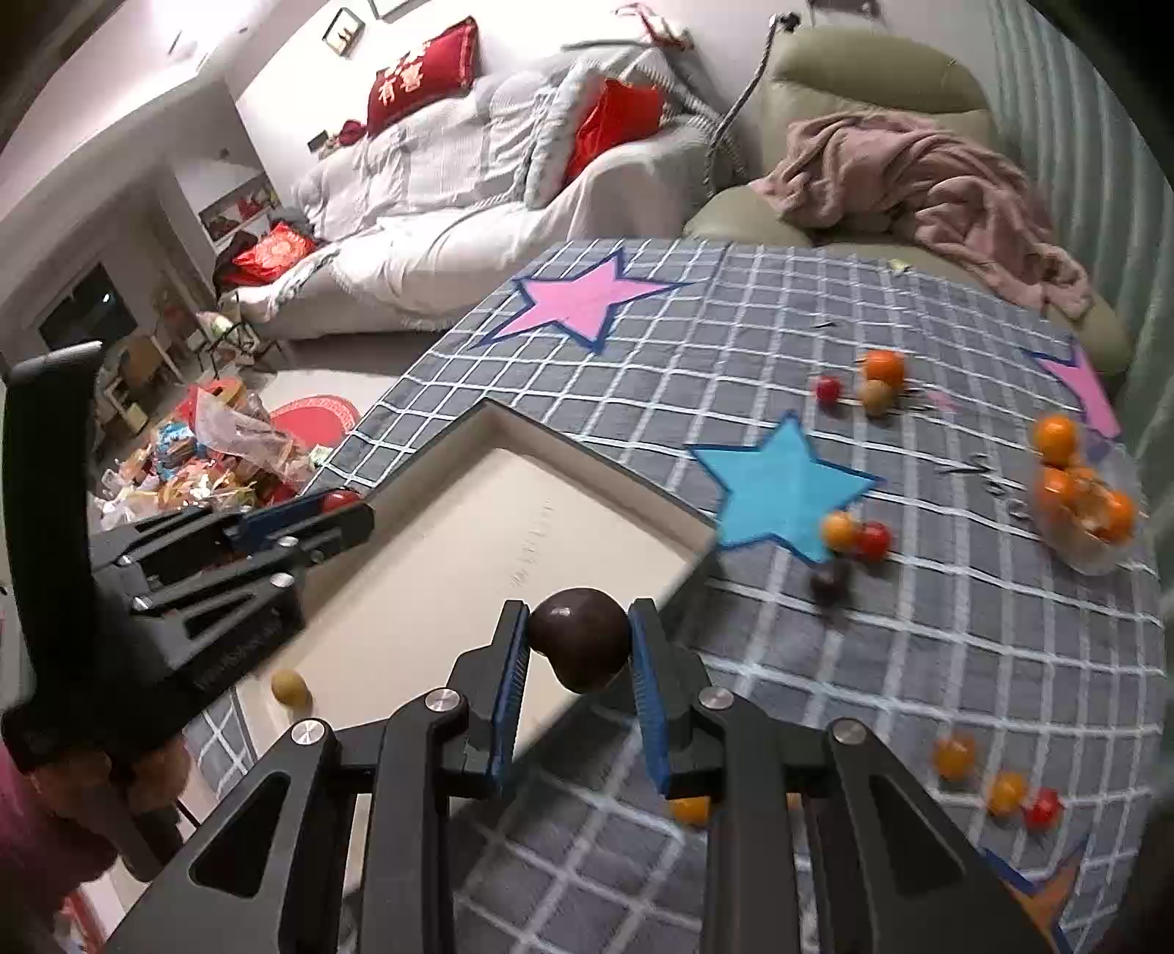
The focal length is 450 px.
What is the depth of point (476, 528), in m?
0.299
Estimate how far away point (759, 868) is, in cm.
4.1
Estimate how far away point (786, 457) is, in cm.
27.4
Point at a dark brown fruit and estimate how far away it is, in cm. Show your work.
Location: (581, 635)
Edges: (550, 596), (616, 676)
Size in pixels = sqrt((616 - 550)^2 + (676 - 596)^2) = 104 px
Real size ≈ 2.7 cm
Depth = focal length * real size / size in pixels = 450 * 2.7 / 104 = 11.7 cm
